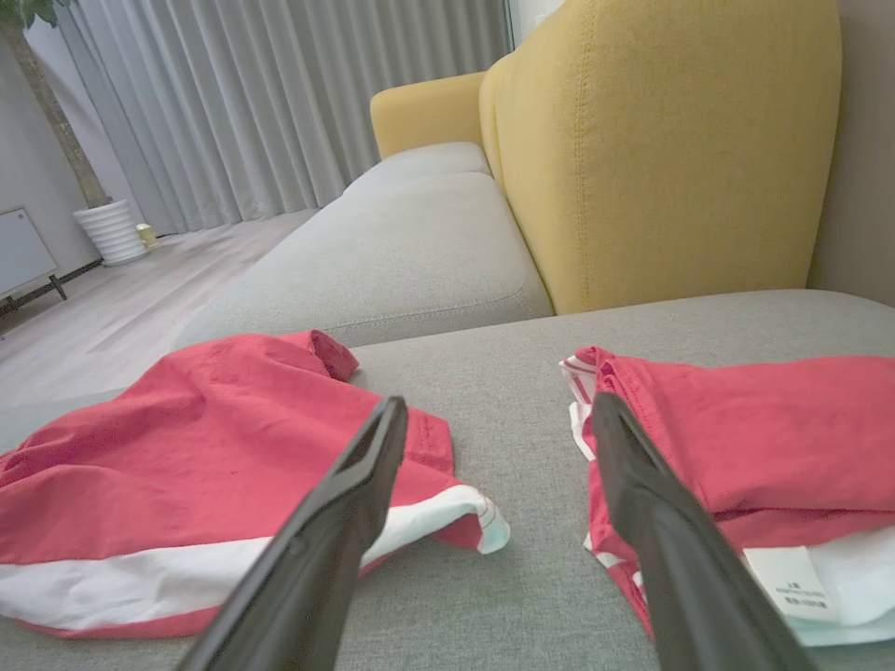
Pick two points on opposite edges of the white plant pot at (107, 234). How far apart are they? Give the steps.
Physical span: about 27.5 cm
Edges: (92, 241), (134, 224)
Span in pixels = sqrt((134 - 92)^2 + (241 - 224)^2) = 45 px
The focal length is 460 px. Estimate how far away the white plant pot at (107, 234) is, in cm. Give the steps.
Depth = focal length * physical span / span in pixels = 460 * 27.5 / 45 = 281.1 cm
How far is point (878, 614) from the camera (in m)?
0.162
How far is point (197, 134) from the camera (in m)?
3.256
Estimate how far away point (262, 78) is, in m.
3.147
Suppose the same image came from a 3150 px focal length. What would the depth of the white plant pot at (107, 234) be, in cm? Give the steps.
Depth = focal length * physical span / span in pixels = 3150 * 27.5 / 45 = 1925.0 cm
